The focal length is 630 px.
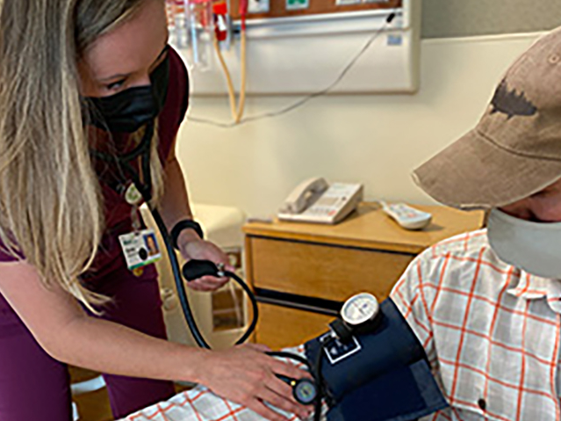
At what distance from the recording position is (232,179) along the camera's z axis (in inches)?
101

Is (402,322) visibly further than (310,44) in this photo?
No

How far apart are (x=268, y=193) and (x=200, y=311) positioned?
61 cm

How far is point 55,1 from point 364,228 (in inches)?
49.0

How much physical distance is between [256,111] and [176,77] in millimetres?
1215

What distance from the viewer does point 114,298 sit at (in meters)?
1.16

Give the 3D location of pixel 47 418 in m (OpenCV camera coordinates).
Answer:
(-0.41, 0.37, 1.10)

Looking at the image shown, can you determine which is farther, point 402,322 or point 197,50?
point 197,50

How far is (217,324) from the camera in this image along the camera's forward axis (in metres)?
2.47

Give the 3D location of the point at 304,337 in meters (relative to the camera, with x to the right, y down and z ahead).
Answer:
(0.07, 0.39, 1.95)

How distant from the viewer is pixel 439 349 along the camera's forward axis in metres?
0.97

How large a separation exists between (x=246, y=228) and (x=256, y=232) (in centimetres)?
4

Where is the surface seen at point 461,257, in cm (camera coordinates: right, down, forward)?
(28, 7, 99)

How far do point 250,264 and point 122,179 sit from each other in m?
0.98

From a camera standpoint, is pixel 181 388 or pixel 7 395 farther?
pixel 181 388

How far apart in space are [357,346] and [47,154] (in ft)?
1.71

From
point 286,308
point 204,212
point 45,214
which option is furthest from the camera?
point 204,212

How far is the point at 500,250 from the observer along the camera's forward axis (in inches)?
33.0

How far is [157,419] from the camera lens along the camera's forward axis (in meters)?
0.85

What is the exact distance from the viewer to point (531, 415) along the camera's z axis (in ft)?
2.88

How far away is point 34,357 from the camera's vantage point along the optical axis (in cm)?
107

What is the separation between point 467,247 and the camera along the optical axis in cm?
100

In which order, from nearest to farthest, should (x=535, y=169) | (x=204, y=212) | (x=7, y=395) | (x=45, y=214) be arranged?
1. (x=535, y=169)
2. (x=45, y=214)
3. (x=7, y=395)
4. (x=204, y=212)
